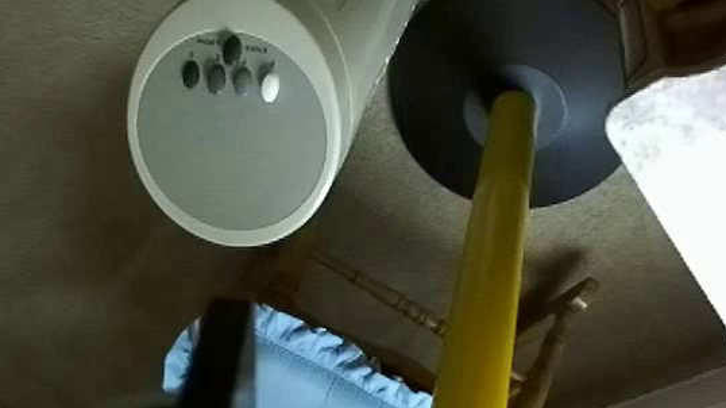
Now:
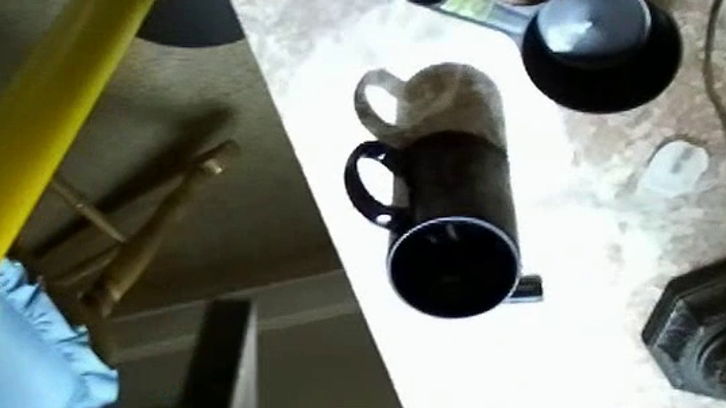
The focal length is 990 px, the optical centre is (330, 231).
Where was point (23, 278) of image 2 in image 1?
out of view
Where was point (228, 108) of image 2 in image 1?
[579, 250]
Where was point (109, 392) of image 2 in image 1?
out of view
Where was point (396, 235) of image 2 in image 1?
out of view
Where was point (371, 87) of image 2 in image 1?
out of view
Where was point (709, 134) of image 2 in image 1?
out of view
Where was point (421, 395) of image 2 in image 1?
out of view
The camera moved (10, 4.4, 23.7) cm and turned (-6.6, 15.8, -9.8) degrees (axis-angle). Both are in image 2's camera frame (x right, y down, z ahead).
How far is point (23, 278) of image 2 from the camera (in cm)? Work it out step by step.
In image 1: out of view, so can't triangulate
Depth by eye ≈ 93.2 cm
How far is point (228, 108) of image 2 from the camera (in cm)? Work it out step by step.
In image 1: (579, 250)
Lens distortion: small
With the camera's turn undone = (579, 250) rotated by (6.6, -15.8, 9.8) degrees = (305, 155)
Parallax in x = 305 − 228 = 77 px
Pixels from centre = 305 − 330 = -25 px
Depth = (focal length × move right − pixels from centre × move ahead) / parallax = (990 × 10 − (-25) × 23.7) / 77 = (9900 − (-592.5)) / 77 = 10492.5 / 77 = 136.3 cm
